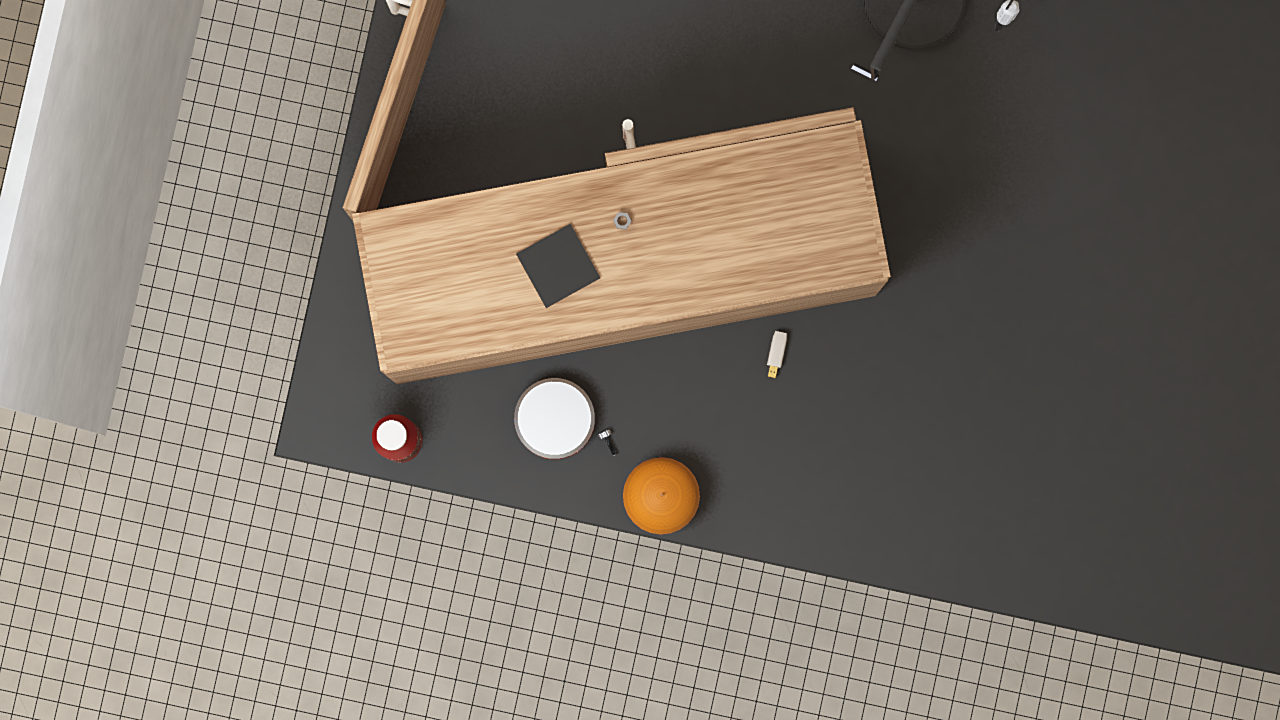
From the plug seen at (776, 352) to point (842, 297) it is 0.3 feet.
Looking through the camera, the bottle seen at (397, 438) is about 12.7 feet away.
The distance from the tile seen at (558, 266) to the bottle seen at (397, 438) is 0.8 feet.
